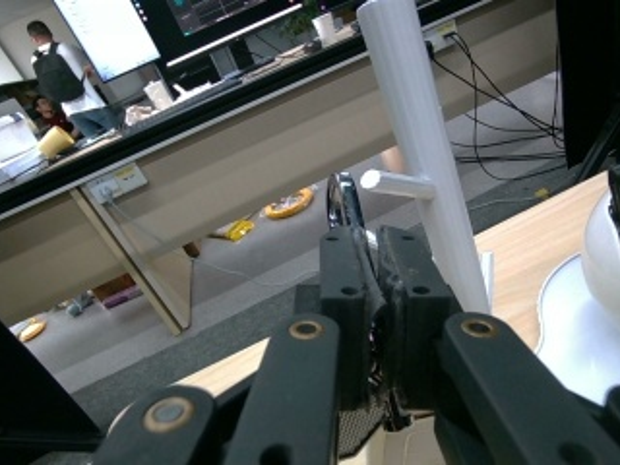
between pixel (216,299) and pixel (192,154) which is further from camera Pixel (216,299).
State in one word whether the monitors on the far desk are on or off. On
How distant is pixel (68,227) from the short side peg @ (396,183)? About 160.2 cm.
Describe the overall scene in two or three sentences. A dark gripper reaches toward a pale rack with a short side peg, standing by a light wooden table. Behind it is an office with a long desk holding monitors and cups, and loose cables and other items lie on the floor. Someone wearing a backpack stands in the far background.
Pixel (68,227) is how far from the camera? About 148.4 cm.
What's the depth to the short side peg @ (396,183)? About 12.7 cm.
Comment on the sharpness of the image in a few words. Slightly soft and grainy
